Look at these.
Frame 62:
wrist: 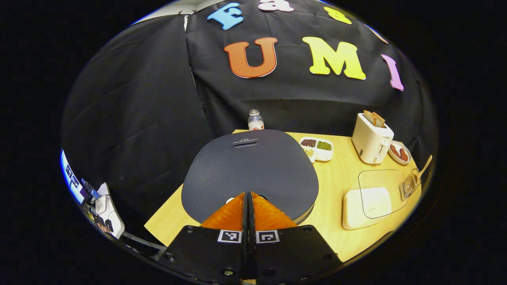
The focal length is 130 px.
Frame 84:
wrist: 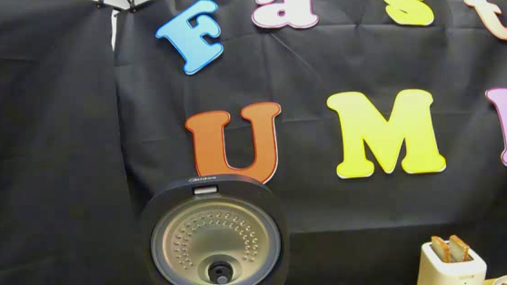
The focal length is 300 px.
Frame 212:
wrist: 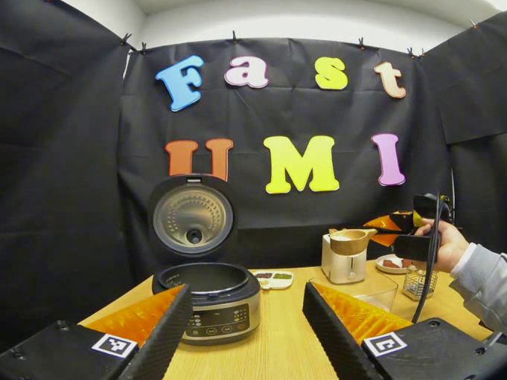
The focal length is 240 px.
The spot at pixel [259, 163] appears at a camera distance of 1079mm.
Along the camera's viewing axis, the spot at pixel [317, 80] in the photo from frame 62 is 525mm out.
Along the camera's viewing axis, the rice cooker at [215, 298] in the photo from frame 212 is 390mm out.
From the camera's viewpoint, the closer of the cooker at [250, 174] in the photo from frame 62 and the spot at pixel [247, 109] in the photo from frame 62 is the cooker at [250, 174] in the photo from frame 62.
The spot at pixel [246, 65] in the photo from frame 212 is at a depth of 1113mm.
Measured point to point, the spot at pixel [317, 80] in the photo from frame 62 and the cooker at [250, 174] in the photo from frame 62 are 647mm apart.
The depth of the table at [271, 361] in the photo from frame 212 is 339mm.
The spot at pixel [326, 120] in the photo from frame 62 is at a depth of 622mm.
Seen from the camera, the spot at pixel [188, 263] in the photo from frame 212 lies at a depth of 568mm.
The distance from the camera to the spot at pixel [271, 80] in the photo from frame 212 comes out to 1109mm.
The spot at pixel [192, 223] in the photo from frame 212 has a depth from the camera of 576mm.
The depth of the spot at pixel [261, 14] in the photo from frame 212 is 1498mm.
